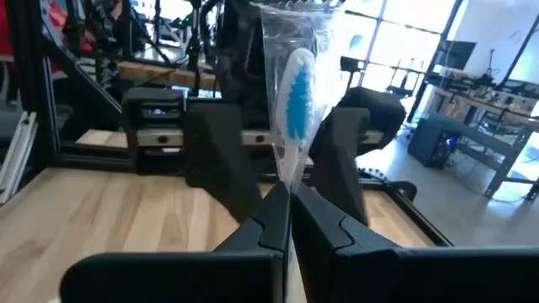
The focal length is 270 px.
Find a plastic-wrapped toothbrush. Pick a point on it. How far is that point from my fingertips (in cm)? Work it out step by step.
Where the fingertips would meet: at (294, 195), depth: about 10.9 cm
Plastic-wrapped toothbrush: at (295, 110), depth: about 10.6 cm
Forward = object depth - fingertip depth = 10.6 - 10.9 = -0.3 cm
Right of the fingertips: about 0.0 cm
Down from the fingertips: about -3.3 cm
Total distance = sqrt(forward^2 + right^2 + down^2) = sqrt((-0.3)^2 + 0.0^2 + (-3.3)^2) = 3.3 cm
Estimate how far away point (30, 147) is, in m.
0.45
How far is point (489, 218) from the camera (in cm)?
234.5
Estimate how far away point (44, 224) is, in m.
0.38
